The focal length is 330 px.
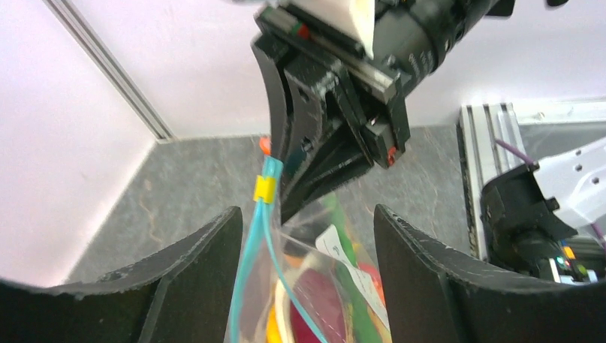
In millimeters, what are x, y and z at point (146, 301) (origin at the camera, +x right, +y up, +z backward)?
(-30, -25, -62)

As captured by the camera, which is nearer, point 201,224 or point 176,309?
point 176,309

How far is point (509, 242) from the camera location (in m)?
0.340

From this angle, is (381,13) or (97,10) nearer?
(381,13)

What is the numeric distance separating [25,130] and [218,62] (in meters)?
0.361

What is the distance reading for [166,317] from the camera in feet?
0.232

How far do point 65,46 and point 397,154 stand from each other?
725 mm

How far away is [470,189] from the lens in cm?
51.1

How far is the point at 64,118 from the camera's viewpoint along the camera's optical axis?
25.25 inches

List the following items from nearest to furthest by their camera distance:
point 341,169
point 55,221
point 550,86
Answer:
point 341,169, point 550,86, point 55,221

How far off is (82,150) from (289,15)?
0.692 meters

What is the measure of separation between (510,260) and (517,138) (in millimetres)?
251

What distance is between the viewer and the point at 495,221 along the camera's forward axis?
0.343 metres

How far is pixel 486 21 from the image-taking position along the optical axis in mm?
499

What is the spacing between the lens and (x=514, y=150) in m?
0.491

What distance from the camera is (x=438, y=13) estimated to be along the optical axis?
0.154 meters

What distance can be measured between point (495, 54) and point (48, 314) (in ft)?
2.120

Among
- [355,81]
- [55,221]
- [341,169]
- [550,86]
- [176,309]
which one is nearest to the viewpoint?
[176,309]

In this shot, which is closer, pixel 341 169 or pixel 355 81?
pixel 355 81

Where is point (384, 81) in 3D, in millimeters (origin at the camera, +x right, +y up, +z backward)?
(32, 35, -127)

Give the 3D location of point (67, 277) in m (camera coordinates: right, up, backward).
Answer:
(-0.448, -0.201, -0.621)

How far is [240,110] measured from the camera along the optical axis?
2.491ft

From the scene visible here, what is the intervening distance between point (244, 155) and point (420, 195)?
0.374 meters
